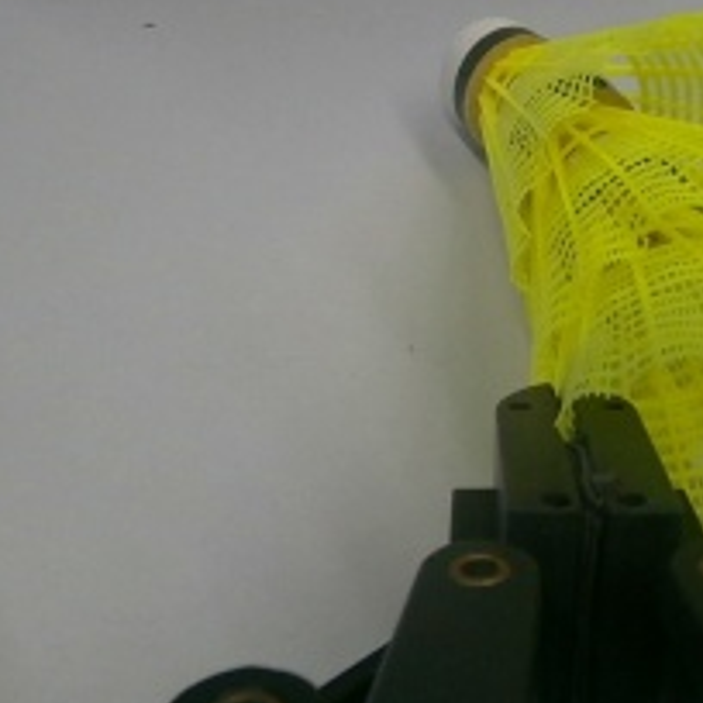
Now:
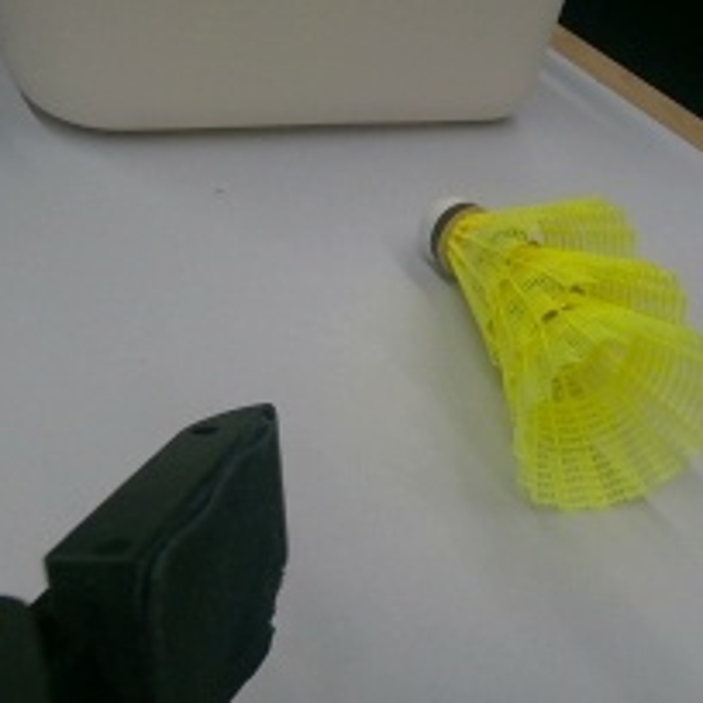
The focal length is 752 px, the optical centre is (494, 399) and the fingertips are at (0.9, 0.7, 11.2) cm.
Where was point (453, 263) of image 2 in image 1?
[483, 134]
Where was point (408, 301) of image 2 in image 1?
[417, 196]
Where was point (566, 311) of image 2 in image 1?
[644, 258]
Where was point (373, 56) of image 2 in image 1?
out of view
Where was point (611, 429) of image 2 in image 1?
out of view
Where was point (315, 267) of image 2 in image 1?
[274, 141]
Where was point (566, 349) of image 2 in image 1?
[619, 349]
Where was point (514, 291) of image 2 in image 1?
[561, 205]
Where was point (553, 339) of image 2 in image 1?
[604, 322]
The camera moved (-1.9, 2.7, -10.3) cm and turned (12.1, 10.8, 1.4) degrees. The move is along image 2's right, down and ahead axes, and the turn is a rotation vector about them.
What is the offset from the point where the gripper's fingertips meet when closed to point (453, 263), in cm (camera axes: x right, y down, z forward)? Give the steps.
Same point in image 1: (483, 134)
Lens distortion: small
Corrected for the turn = (483, 134) rotated by (-12.1, -10.8, -1.4) degrees = (338, 301)
Disparity in x = 338 − 453 = -115 px
Pixels from centre = 338 − 494 = -156 px
Depth = (focal length × move right − pixels from centre × move ahead) / disparity = (752 × (-1.9) − (-156) × (-10.3)) / (-115) = (-1428.8 − 1606.8) / (-115) = -3035.6 / (-115) = 26.4 cm
Right of the camera = (x − centre x) × depth / focal length = (453 − 494) × 26.4 / 752 = -1.4 cm
Down from the camera = (y − centre y) × depth / focal length = (263 − 399) × 26.4 / 752 = -4.8 cm
From the fingertips = (right, down, depth) − fingertips = (-1.4, -4.8, 26.4) − (0.9, 0.7, 11.2) = (-2.3, -5.5, 15.2) cm
Between the fingers? no
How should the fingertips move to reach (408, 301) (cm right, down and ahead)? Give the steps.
Same point in image 1: (417, 196)
Lens distortion: small
Corrected for the turn = (417, 196) rotated by (-12.1, -10.8, -1.4) degrees = (271, 359)
Disparity in x = 271 − 408 = -137 px
Pixels from centre = 271 − 494 = -223 px
Depth = (focal length × move right − pixels from centre × move ahead) / disparity = (752 × (-1.9) − (-223) × (-10.3)) / (-137) = (-1428.8 − 2296.9) / (-137) = -3725.7 / (-137) = 27.2 cm
Right of the camera = (x − centre x) × depth / focal length = (408 − 494) × 27.2 / 752 = -3.1 cm
Down from the camera = (y − centre y) × depth / focal length = (301 − 399) × 27.2 / 752 = -3.5 cm
From the fingertips = (right, down, depth) − fingertips = (-3.1, -3.5, 27.2) − (0.9, 0.7, 11.2) = (-4.0, -4.2, 16.0) cm
Between the fingers? no
